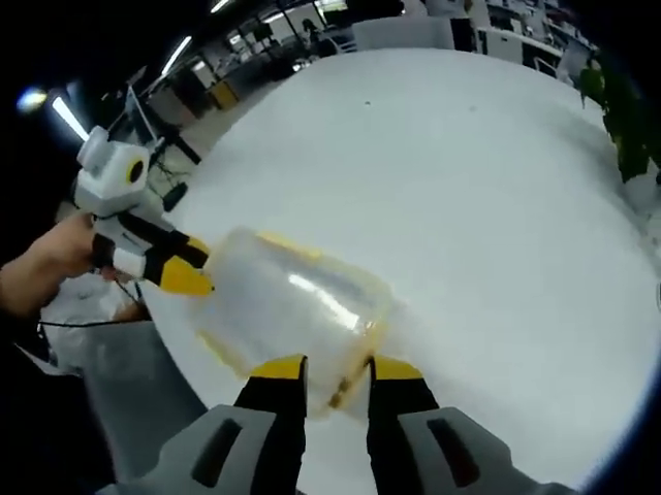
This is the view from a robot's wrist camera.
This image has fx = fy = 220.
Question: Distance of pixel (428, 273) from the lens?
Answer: 8 in

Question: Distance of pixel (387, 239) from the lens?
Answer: 9 in

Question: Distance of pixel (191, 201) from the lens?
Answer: 18 in

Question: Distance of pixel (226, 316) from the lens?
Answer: 10 in

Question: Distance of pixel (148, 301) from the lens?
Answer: 14 in

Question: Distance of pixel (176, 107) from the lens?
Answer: 122 in

